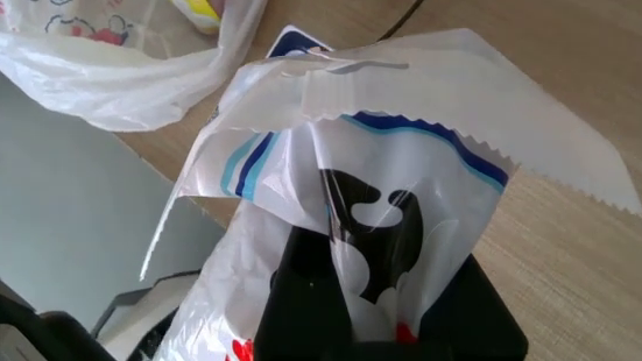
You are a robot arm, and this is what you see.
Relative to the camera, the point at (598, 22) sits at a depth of 34.9 centimetres.
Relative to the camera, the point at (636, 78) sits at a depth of 33.6 centimetres.
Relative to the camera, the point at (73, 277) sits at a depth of 116.6 centimetres.
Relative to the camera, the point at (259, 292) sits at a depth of 10.6 centimetres.
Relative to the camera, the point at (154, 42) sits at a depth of 42.2 centimetres.
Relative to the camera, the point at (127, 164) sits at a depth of 123.4 centimetres.
